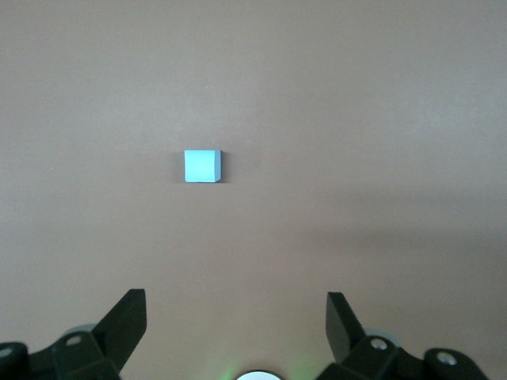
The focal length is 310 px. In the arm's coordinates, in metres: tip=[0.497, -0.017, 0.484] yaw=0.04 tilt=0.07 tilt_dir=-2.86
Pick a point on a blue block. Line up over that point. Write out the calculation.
Blue block: at (203, 164)
Spot straight below the gripper: (266, 198)
Gap right in the picture ≈ -0.117 m
Gap up in the picture ≈ 0.076 m
Picture right, in the arm's axes = (cos(yaw), sin(yaw)) = (cos(0.04), sin(0.04)) = (0.999, 0.040)
Picture up, in the arm's axes = (-sin(yaw), cos(yaw)) = (-0.040, 0.999)
Move = gap right × picture right + gap up × picture up = -0.117 × (0.999, 0.040) + 0.076 × (-0.040, 0.999) = (-0.120, 0.071) m
New position = tip + move = (0.497, -0.017) + (-0.120, 0.071) = (0.377, 0.054) m
Length of the move = √((-0.120)² + 0.071²) = 0.139 m
Lined up before the move (within 0.02 m)? 0.139 ≥ 0.02, so no
